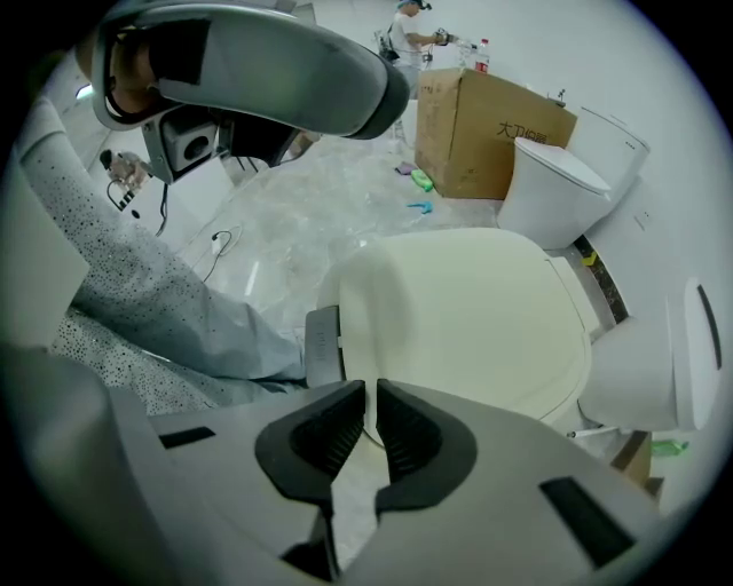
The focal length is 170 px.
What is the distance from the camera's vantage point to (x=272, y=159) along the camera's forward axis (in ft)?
0.295

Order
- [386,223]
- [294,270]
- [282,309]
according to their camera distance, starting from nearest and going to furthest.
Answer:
[282,309], [294,270], [386,223]

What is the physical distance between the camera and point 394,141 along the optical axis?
4.494ft

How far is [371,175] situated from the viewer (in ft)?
3.532

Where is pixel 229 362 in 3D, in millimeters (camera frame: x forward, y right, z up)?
(293, -299, -140)

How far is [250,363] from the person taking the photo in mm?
336

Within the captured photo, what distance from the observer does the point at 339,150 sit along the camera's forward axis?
1.370 m

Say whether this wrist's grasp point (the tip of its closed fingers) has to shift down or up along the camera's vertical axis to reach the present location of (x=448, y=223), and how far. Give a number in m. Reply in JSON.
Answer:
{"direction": "up", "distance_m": 0.427}

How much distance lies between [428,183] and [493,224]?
46.6cm

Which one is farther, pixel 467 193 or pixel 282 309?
pixel 467 193

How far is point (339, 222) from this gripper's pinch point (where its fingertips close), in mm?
886

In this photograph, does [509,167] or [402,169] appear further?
[402,169]

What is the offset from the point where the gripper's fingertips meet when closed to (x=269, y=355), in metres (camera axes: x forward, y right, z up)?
(0.274, -0.244, -0.093)

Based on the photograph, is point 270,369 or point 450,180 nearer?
point 270,369

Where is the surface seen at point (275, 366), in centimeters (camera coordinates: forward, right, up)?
(38.6, -24.1, -17.8)

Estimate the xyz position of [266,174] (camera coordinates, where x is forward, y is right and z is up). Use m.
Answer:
(1.316, -1.012, 1.174)

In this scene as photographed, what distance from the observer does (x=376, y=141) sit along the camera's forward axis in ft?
4.666

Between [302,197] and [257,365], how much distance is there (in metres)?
1.076

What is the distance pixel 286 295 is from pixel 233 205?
1197 millimetres

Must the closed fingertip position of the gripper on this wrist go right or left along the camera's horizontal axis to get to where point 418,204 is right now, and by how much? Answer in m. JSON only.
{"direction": "right", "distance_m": 0.273}

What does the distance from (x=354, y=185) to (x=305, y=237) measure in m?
0.519

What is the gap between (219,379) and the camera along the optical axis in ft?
0.888

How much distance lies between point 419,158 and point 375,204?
1.905ft

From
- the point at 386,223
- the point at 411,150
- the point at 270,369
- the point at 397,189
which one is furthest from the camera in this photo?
the point at 411,150

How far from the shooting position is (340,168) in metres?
1.167

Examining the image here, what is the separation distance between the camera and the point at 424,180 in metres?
0.972

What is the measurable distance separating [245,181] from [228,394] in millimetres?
1977
